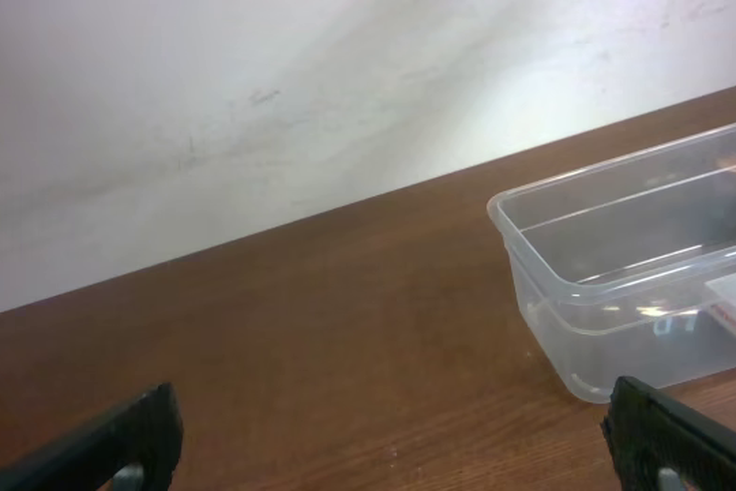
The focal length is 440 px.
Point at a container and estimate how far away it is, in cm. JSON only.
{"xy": [629, 229], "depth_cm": 34.8}
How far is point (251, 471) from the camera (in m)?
0.293
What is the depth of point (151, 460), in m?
0.084
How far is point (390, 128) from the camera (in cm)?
59.9
